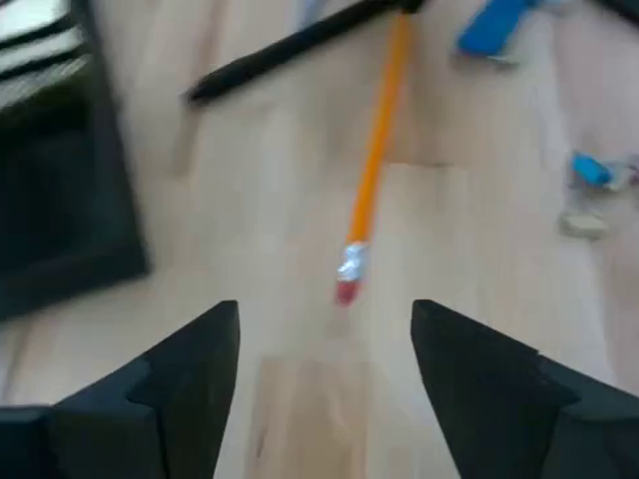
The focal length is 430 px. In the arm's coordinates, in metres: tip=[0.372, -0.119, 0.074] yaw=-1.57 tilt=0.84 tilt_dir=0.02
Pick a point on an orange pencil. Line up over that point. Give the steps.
Orange pencil: at (370, 174)
Where the gripper would land: (318, 371)
Offset right in the picture ≈ 0.026 m
Offset up in the picture ≈ 0.088 m
Picture right, in the arm's axes = (cos(yaw), sin(yaw)) = (cos(-1.57), sin(-1.57)) = (0.001, -1.000)
Picture up, in the arm's axes = (-sin(yaw), cos(yaw)) = (1.000, 0.001)
Move = offset right · picture right + offset up · picture up = 0.026 · (0.001, -1.000) + 0.088 · (1.000, 0.001) = (0.088, -0.026) m
Target = tip + move = (0.372, -0.119) + (0.088, -0.026) = (0.460, -0.145) m
Length of the move = √(0.088² + (-0.026)²) = 0.092 m
Lined up before the move (within 0.02 m)? 0.092 ≥ 0.02, so no
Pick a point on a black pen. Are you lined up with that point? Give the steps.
Black pen: at (297, 47)
Where the gripper would land: (318, 371)
Offset right in the picture ≈ -0.007 m
Offset up in the picture ≈ 0.167 m
Picture right, in the arm's axes = (cos(yaw), sin(yaw)) = (cos(-1.57), sin(-1.57)) = (0.001, -1.000)
Picture up, in the arm's axes = (-sin(yaw), cos(yaw)) = (1.000, 0.001)
Move = offset right · picture right + offset up · picture up = -0.007 · (0.001, -1.000) + 0.167 · (1.000, 0.001) = (0.167, 0.007) m
Target = tip + move = (0.372, -0.119) + (0.167, 0.007) = (0.539, -0.112) m
Length of the move = √(0.167² + 0.007²) = 0.167 m
Lined up (within 0.02 m)? 0.167 ≥ 0.02, so no
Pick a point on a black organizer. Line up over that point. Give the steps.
Black organizer: at (24, 200)
Where the gripper would land: (318, 371)
Offset right in the picture ≈ -0.140 m
Offset up in the picture ≈ 0.080 m
Picture right, in the arm's axes = (cos(yaw), sin(yaw)) = (cos(-1.57), sin(-1.57)) = (0.001, -1.000)
Picture up, in the arm's axes = (-sin(yaw), cos(yaw)) = (1.000, 0.001)
Move = offset right · picture right + offset up · picture up = -0.140 · (0.001, -1.000) + 0.080 · (1.000, 0.001) = (0.080, 0.140) m
Target = tip + move = (0.372, -0.119) + (0.080, 0.140) = (0.452, 0.021) m
Length of the move = √(0.080² + 0.140²) = 0.161 m
Lined up before the move (within 0.02 m)? 0.161 ≥ 0.02, so no
